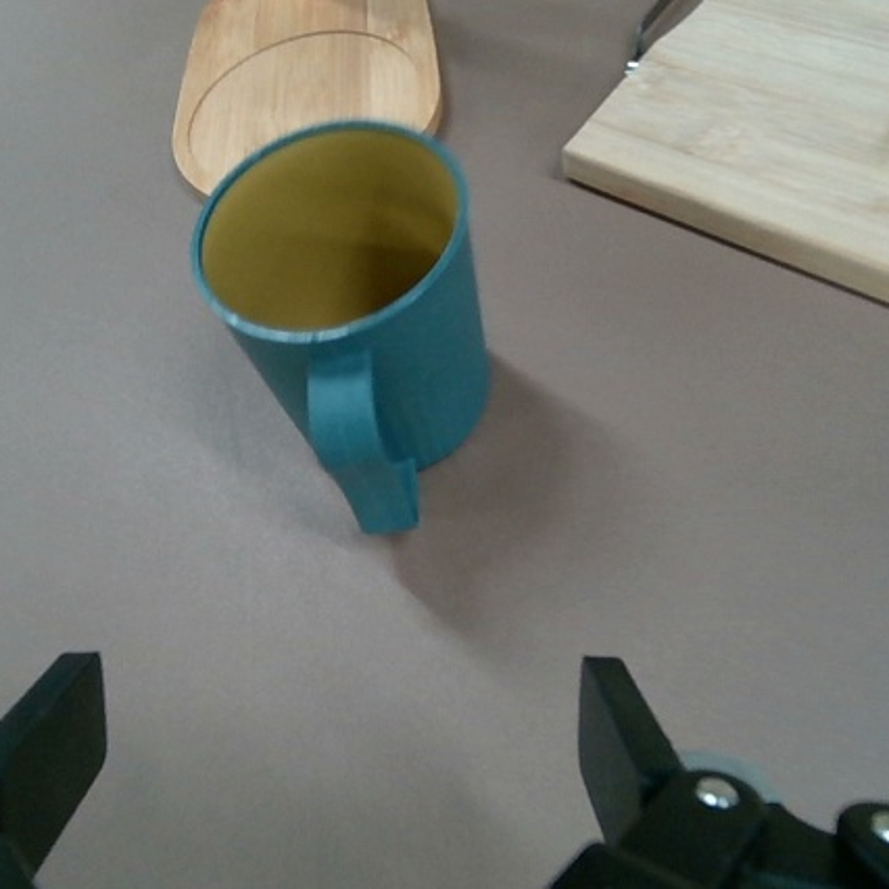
I'm wondering whether the cup is less wide than 10 centimeters. Reply YES or NO.

YES

From end to end, how long is the cup?

11.9 centimeters

How far away does the cup sit from the point where this was shot?

29.4 centimeters

Please tell me the depth of the cutting board at x=750, y=132 as seen from the camera.

32.6 centimeters

